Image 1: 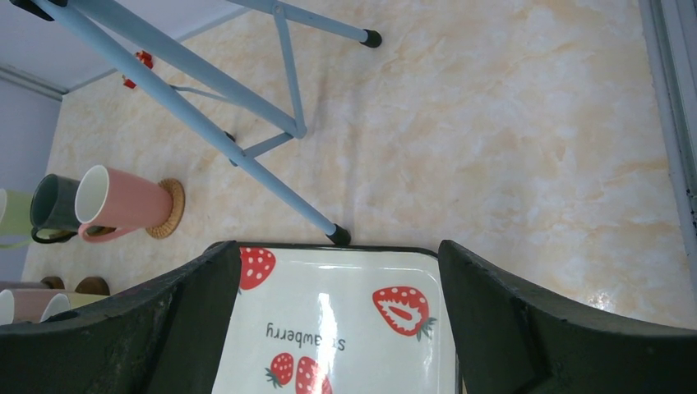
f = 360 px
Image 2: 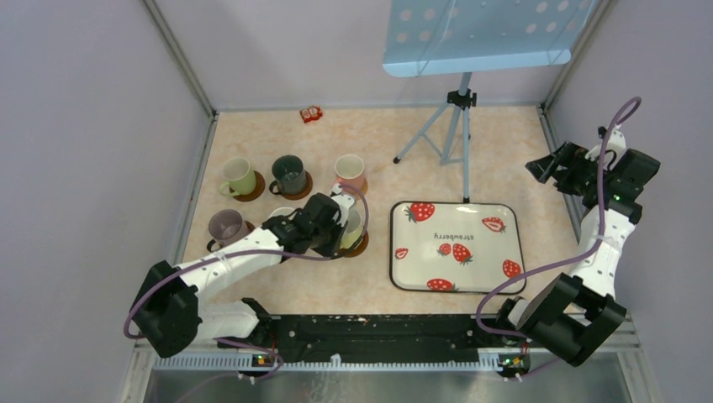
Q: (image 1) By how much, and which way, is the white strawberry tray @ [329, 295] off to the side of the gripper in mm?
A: left: 17 millimeters
